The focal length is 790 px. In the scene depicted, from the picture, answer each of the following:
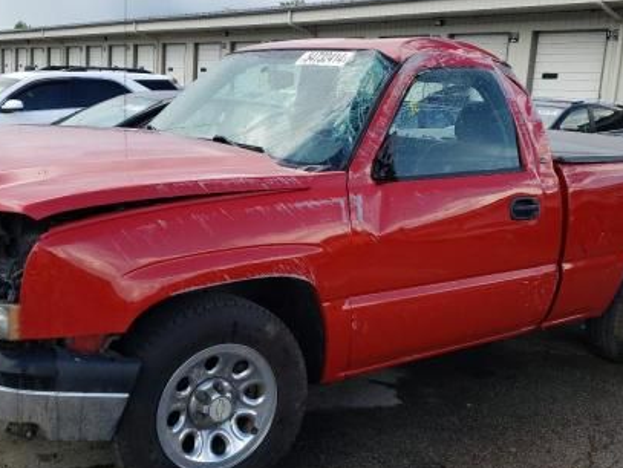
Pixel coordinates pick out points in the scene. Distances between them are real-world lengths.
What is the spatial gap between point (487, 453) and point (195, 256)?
1871mm

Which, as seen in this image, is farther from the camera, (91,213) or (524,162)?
(524,162)

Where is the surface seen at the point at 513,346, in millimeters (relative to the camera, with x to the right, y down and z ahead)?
(1416, 791, 5567)

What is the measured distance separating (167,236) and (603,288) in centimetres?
296

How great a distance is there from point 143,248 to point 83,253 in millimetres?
208

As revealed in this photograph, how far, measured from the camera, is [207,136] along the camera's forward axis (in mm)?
4032

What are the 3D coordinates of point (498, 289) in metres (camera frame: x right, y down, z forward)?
(0.94, 0.28, 3.99)

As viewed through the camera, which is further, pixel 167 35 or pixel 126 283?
pixel 167 35

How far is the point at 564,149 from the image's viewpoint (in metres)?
4.88

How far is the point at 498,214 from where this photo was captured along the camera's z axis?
154 inches

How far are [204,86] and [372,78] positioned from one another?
1.28 m

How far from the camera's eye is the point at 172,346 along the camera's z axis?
9.50 feet

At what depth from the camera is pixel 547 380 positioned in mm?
4909

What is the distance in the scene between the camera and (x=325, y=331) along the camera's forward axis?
3.36 meters

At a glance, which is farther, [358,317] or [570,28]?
[570,28]

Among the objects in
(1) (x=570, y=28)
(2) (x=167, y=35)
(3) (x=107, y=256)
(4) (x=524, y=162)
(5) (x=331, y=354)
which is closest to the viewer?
(3) (x=107, y=256)

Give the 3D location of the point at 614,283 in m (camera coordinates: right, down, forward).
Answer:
(1.83, 0.30, 4.82)

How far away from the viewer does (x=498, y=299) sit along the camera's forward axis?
4013 mm

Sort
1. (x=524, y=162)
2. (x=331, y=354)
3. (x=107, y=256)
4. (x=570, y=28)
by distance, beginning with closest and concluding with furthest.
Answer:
(x=107, y=256), (x=331, y=354), (x=524, y=162), (x=570, y=28)

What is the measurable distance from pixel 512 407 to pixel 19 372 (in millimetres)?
2803

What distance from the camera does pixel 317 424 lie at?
4.05 metres

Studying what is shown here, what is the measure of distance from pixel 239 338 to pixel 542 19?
17.9m

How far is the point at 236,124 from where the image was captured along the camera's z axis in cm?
400
